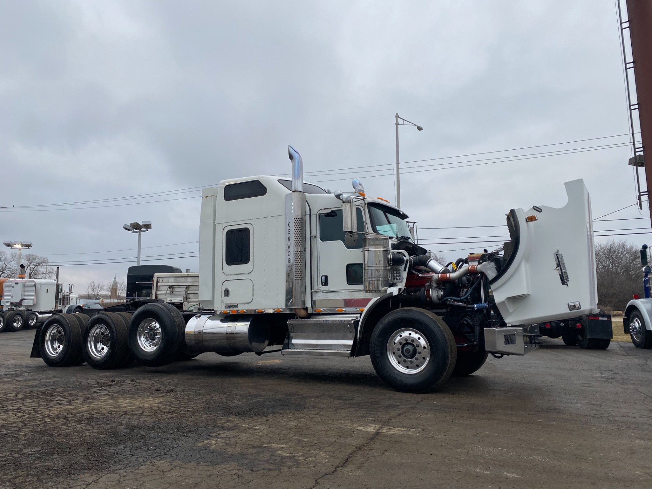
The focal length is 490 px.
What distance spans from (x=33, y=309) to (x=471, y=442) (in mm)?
31109

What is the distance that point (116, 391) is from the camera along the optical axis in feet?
24.1

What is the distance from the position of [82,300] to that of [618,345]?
1429 inches

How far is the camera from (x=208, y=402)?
252 inches

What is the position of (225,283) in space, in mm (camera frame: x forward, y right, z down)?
(8852, -1798, 693)

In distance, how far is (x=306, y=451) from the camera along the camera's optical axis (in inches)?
169

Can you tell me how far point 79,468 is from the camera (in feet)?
12.8

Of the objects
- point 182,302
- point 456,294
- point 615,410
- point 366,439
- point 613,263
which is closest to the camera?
point 366,439

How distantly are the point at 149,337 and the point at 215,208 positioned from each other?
276 cm

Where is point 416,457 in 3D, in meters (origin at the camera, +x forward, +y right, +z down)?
(4.11, 0.75, 1.78)

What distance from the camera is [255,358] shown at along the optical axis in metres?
12.3

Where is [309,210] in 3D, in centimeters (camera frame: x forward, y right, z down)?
(837, -29, -58)

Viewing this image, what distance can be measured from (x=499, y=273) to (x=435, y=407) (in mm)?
2065

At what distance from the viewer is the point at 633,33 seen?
14.5m

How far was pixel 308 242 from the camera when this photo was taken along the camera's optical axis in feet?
27.1

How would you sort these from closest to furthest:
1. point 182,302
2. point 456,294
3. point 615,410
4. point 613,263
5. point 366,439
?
point 366,439
point 615,410
point 456,294
point 182,302
point 613,263

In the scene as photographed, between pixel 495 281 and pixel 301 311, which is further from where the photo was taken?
pixel 301 311

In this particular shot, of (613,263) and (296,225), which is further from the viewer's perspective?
(613,263)

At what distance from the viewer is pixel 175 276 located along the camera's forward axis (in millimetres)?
10758

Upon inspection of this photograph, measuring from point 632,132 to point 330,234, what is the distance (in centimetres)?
1135

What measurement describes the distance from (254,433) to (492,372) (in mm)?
5955

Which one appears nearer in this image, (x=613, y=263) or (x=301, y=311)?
(x=301, y=311)

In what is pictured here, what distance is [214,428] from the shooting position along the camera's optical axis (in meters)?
5.05
